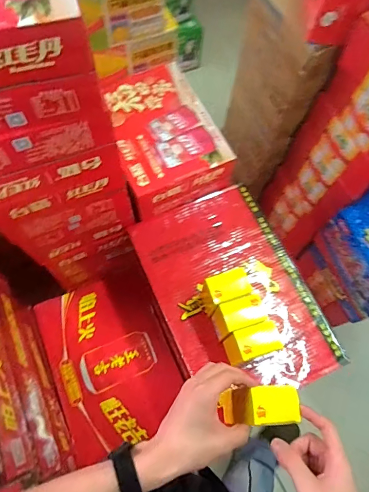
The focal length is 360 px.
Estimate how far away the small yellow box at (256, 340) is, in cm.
59.4
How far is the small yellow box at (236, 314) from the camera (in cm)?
61.7
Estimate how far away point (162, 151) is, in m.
0.70
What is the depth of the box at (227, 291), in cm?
63.0
